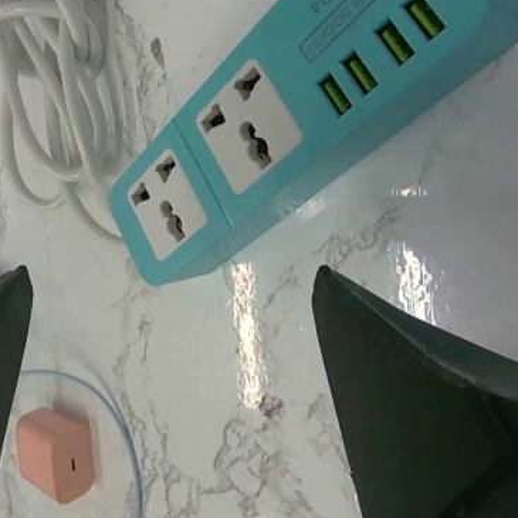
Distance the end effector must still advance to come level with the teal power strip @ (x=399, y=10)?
It's 53 mm.
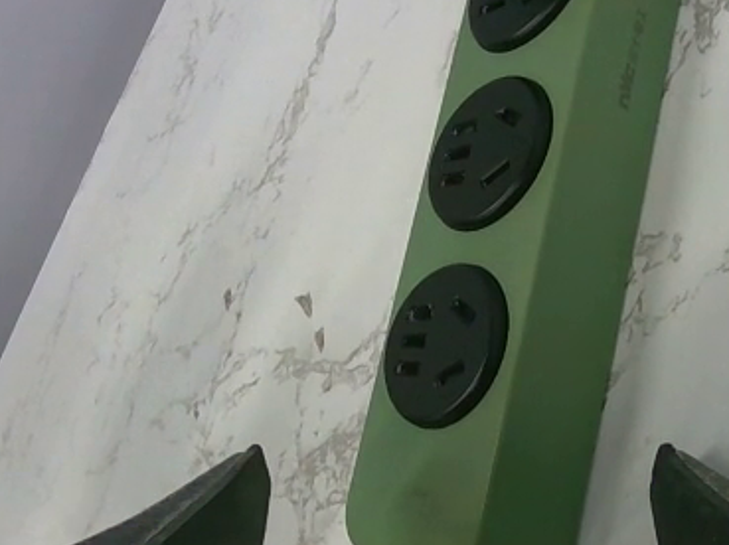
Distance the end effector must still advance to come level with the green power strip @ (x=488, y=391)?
It's 16 mm.
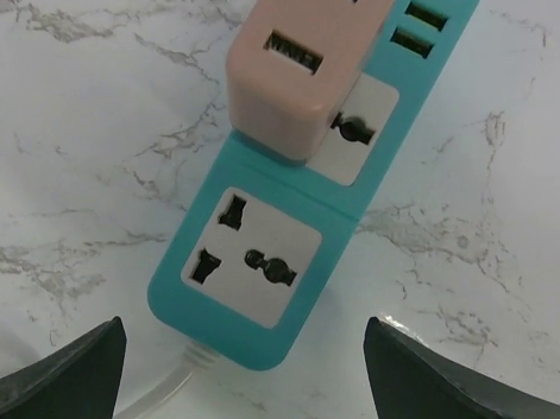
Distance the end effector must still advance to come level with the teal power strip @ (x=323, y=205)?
It's 25 mm.
